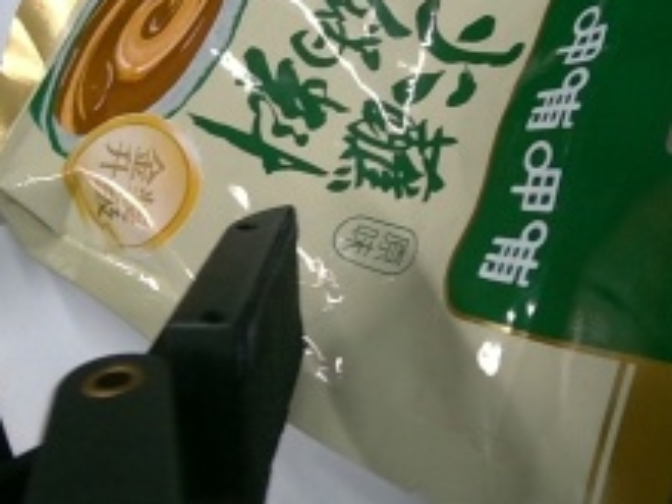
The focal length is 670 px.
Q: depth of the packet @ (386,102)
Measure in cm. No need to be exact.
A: about 13 centimetres
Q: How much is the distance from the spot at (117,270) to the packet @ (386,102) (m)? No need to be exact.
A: about 0.06 metres
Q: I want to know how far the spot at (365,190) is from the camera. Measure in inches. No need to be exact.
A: about 5 inches
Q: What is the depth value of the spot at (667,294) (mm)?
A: about 77 millimetres
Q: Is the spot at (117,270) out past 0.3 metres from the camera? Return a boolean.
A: false
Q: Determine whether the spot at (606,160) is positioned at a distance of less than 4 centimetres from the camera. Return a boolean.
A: false
